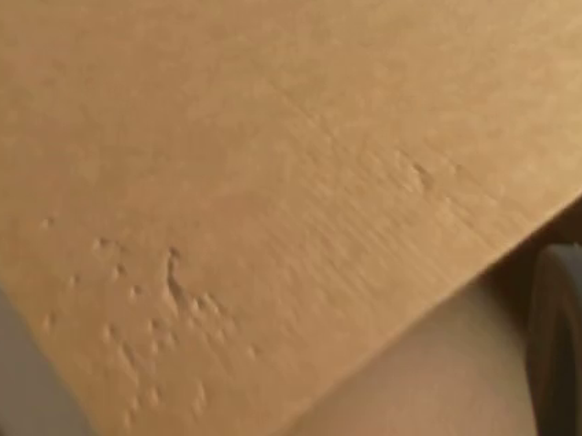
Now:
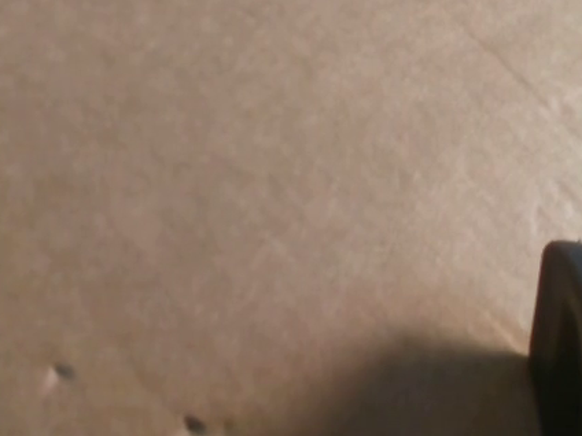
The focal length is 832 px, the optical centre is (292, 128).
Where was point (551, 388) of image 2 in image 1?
on the gripper
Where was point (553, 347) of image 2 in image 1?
on the gripper
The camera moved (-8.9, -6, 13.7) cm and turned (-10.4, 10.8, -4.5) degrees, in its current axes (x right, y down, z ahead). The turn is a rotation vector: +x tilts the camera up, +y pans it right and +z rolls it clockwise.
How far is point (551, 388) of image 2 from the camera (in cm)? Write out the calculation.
Same point in image 1: it moves with the camera, so can't triangulate
Depth ~ 10.8 cm
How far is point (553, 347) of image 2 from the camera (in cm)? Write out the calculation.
Same point in image 1: it moves with the camera, so can't triangulate
Depth ~ 10.7 cm
